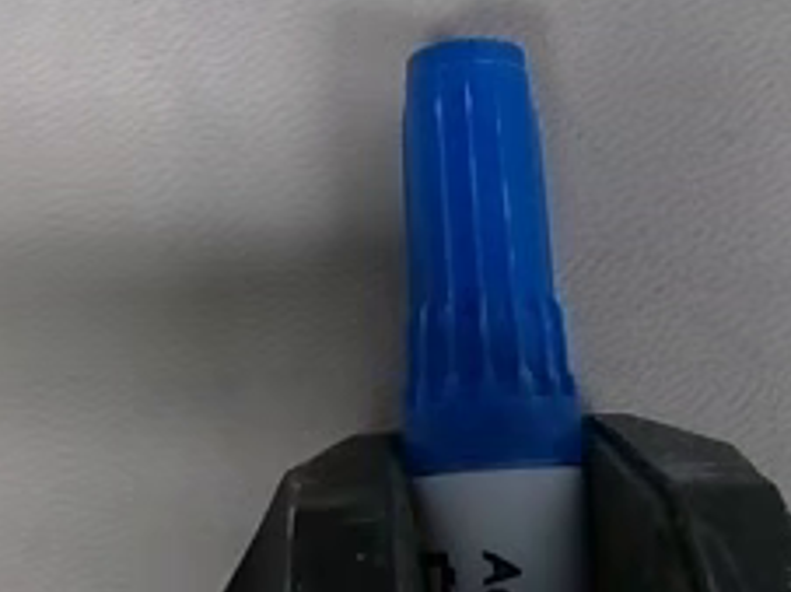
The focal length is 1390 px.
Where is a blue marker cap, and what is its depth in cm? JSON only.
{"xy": [491, 401], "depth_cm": 9.6}
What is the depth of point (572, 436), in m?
0.097
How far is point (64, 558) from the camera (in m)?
0.112
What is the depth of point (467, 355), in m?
0.099
